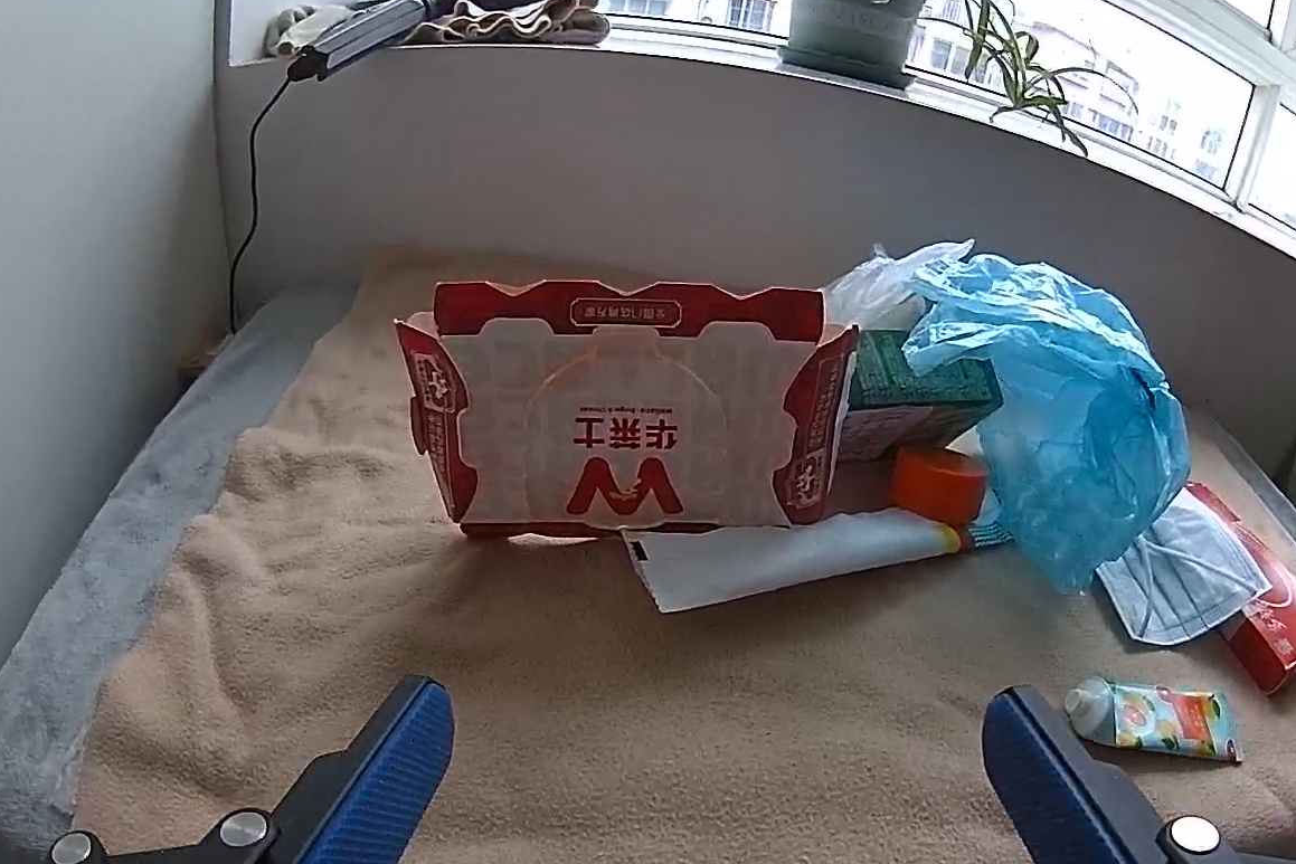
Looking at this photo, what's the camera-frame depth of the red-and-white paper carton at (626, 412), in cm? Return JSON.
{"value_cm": 23.6}
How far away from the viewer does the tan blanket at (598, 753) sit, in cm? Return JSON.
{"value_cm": 20.7}
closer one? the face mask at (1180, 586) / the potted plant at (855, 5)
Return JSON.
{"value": "face mask"}
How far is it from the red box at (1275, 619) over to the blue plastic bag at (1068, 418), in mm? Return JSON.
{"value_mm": 162}
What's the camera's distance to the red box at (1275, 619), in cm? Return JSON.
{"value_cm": 26.4}
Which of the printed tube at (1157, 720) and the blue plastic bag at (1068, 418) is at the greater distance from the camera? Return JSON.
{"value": "blue plastic bag"}
